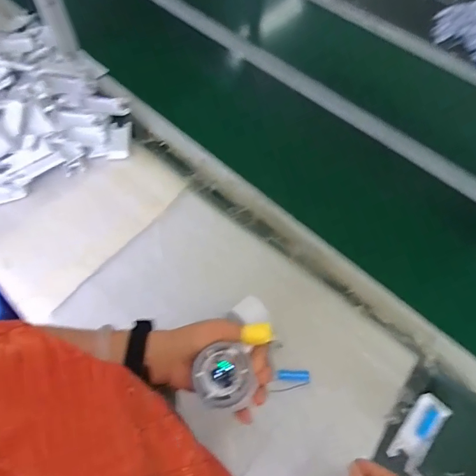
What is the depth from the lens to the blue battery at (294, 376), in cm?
60.5
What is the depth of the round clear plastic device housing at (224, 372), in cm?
38.3
